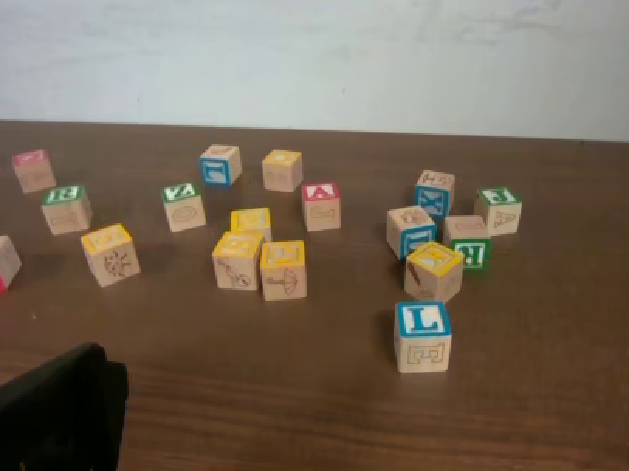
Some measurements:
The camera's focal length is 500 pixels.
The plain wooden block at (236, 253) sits 14 inches from the camera.
